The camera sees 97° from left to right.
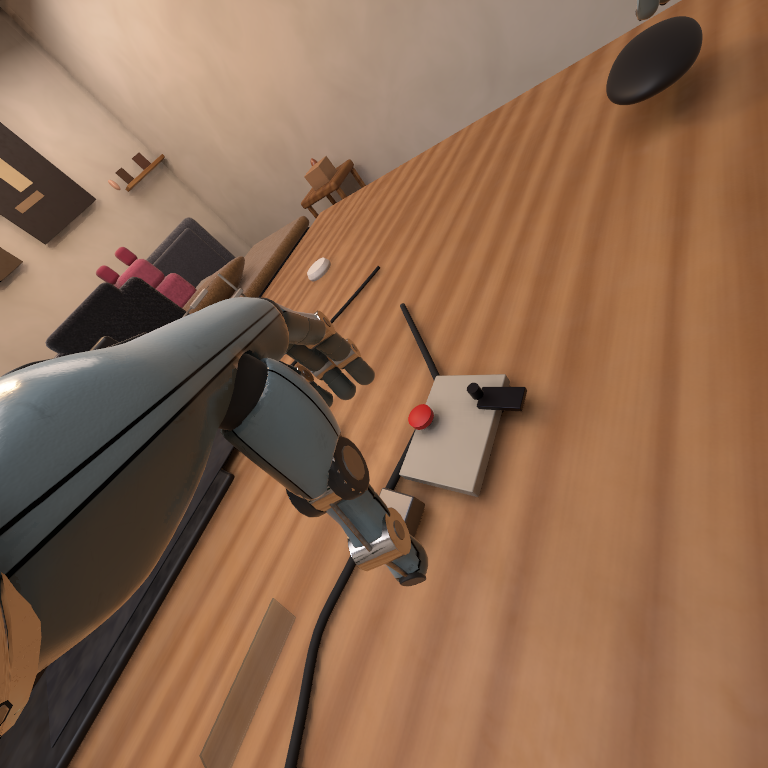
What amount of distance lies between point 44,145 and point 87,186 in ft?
1.13

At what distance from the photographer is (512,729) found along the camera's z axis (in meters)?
0.27

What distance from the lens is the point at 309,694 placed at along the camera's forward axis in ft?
1.25

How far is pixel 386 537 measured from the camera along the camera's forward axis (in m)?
0.13

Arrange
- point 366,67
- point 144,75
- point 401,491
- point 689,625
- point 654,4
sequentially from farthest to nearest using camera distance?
point 144,75, point 366,67, point 401,491, point 654,4, point 689,625

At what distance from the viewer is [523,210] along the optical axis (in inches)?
26.09

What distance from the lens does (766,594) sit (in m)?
0.23

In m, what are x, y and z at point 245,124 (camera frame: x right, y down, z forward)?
(-1.077, -2.018, 2.653)

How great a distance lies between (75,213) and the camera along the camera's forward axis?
9.360ft

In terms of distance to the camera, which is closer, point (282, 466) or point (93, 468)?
point (93, 468)

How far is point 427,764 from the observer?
0.29 m

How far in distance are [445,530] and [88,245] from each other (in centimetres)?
392.4

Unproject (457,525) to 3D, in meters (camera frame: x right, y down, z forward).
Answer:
(0.084, 0.163, 0.392)

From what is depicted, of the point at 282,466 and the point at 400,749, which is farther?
the point at 400,749

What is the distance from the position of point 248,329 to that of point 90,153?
14.087ft

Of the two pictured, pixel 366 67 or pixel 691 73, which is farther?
pixel 366 67

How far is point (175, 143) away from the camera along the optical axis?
308.7 centimetres

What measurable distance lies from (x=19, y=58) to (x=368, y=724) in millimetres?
4664

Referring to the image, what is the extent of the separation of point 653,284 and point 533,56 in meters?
2.04

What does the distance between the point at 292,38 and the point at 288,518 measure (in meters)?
2.75

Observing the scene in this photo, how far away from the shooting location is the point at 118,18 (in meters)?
2.33

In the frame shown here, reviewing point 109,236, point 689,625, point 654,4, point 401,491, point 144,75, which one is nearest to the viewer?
point 689,625

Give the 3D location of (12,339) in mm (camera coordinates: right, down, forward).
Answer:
(-2871, -344, 2637)
